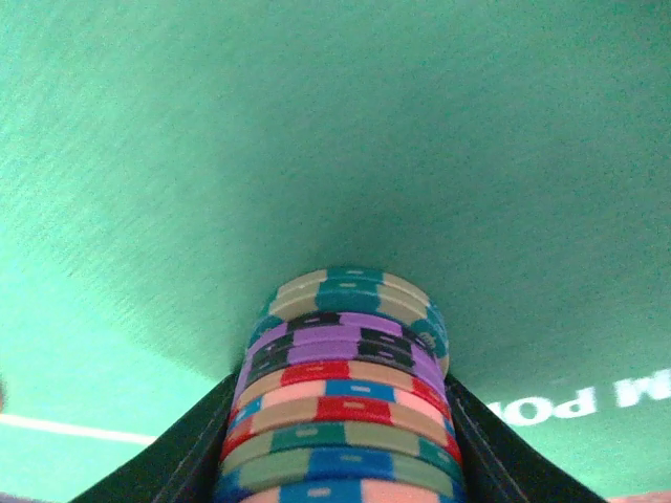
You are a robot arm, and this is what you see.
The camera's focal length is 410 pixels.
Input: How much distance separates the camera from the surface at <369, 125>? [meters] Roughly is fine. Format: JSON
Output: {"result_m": 0.06}
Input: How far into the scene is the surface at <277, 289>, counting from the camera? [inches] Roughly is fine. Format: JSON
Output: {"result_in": 3}
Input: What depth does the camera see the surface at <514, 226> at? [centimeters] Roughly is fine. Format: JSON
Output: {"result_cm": 7}
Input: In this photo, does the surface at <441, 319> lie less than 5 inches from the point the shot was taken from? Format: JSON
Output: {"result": true}
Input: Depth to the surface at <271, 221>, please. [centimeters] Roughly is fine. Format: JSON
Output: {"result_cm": 7}
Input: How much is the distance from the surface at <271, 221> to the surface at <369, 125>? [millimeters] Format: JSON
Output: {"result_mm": 23}
